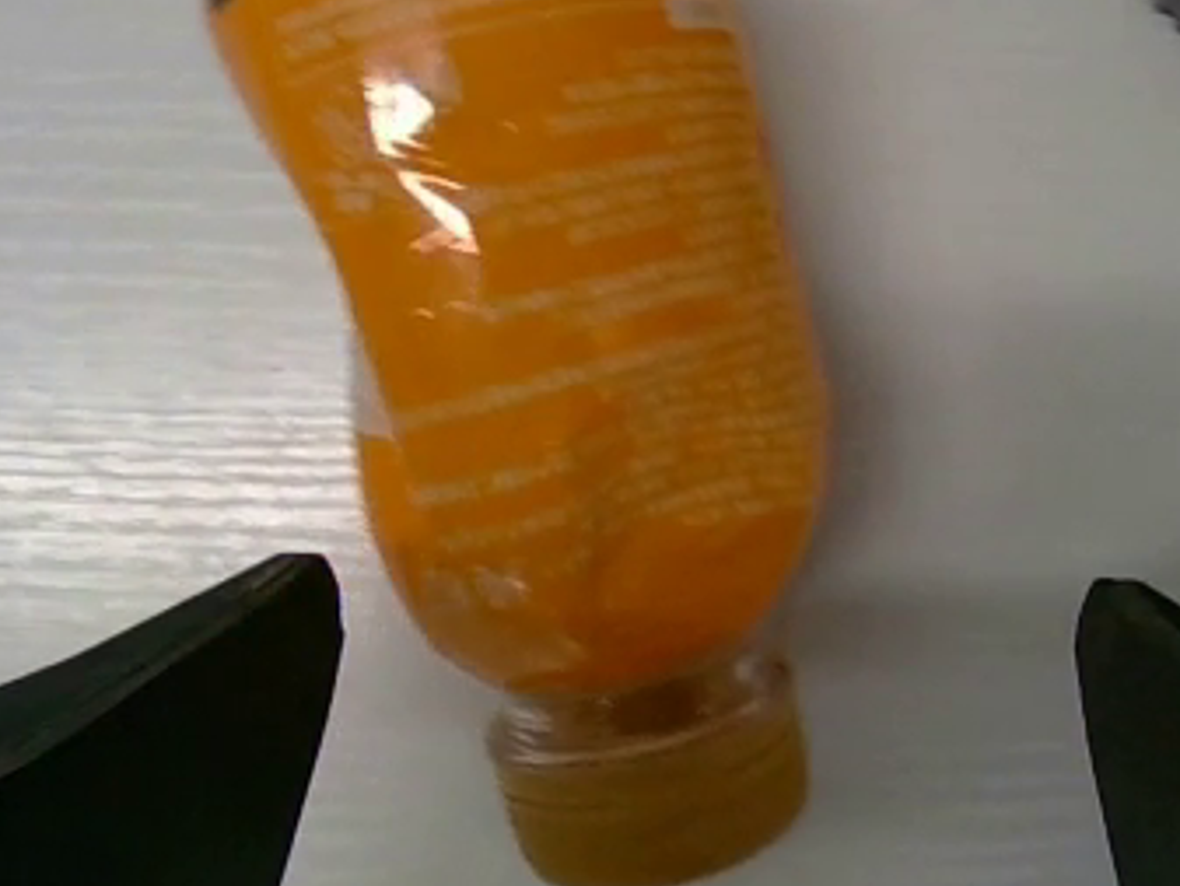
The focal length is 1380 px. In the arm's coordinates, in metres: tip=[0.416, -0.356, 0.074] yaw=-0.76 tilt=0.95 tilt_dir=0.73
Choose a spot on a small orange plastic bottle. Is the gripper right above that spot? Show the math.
Small orange plastic bottle: at (565, 302)
Where the gripper would land: (696, 605)
Gap right in the picture ≈ -0.015 m
Gap up in the picture ≈ 0.031 m
Picture right, in the arm's axes = (cos(yaw), sin(yaw)) = (cos(-0.76), sin(-0.76)) = (0.725, -0.689)
Picture up, in the arm's axes = (-sin(yaw), cos(yaw)) = (0.689, 0.725)
Move = gap right * picture right + gap up * picture up = -0.015 * (0.725, -0.689) + 0.031 * (0.689, 0.725) = (0.010, 0.033) m
Target = tip + move = (0.416, -0.356) + (0.010, 0.033) = (0.426, -0.323) m
Distance to move = sqrt(0.010^2 + 0.033^2) = 0.034 m
Lined up (within 0.02 m)? 0.034 >= 0.02, so no
